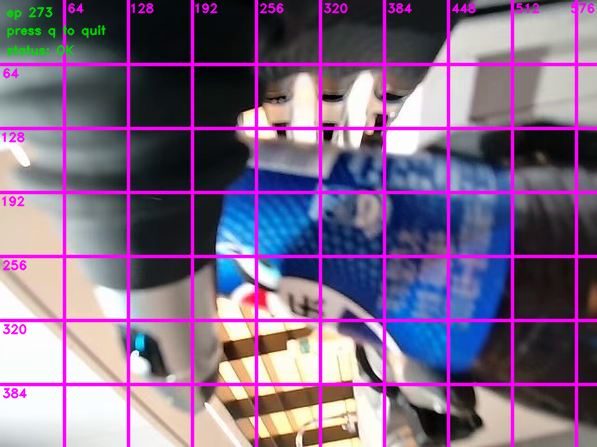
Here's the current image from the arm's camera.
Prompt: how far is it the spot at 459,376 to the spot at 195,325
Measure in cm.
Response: 7.7 centimeters

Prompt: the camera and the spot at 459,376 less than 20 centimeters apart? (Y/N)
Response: Y

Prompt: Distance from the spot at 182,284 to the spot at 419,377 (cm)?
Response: 7.6 centimeters

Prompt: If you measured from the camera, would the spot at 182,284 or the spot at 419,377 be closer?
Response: the spot at 182,284

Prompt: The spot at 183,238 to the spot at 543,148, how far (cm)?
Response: 12.2 centimeters

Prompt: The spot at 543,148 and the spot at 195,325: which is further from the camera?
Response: the spot at 543,148

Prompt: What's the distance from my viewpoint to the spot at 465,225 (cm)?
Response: 8.1 centimeters

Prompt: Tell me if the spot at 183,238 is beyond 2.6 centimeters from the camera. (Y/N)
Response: Y

